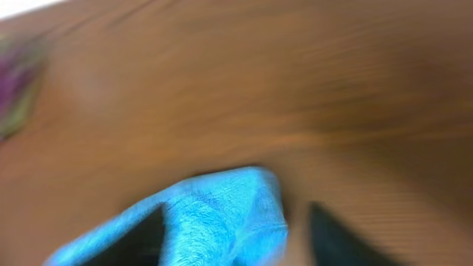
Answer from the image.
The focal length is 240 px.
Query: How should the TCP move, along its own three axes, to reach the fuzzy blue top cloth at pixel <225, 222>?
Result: 0.4 inches to the left, 4.5 inches down and 4.4 inches forward.
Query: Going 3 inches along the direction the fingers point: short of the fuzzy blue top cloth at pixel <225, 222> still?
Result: Yes.
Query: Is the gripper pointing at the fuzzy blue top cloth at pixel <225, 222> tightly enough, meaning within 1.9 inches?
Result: No.
